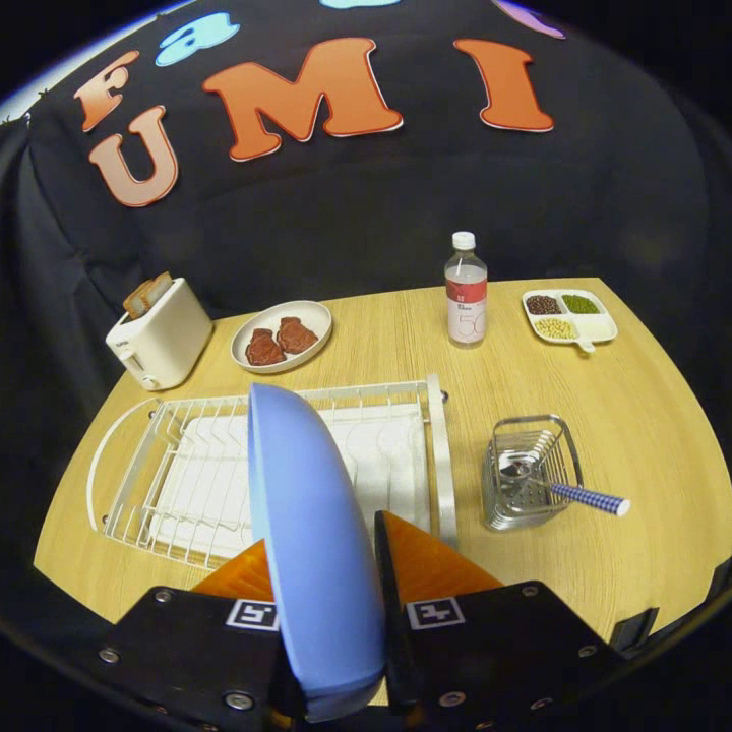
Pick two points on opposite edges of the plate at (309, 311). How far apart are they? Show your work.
Actual span ≈ 20.1 cm
Edge pixels: (234, 361), (330, 313)
Span in pixels = sqrt((330 - 234)^2 + (361 - 313)^2) = 107 px
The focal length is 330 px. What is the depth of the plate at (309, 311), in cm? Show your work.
Depth = focal length * actual span / span in pixels = 330 * 20.1 / 107 = 62.0 cm
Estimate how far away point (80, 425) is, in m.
0.792
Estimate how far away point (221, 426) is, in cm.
45.9
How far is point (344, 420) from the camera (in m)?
0.416
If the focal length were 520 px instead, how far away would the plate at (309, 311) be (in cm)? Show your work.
Depth = focal length * actual span / span in pixels = 520 * 20.1 / 107 = 97.7 cm
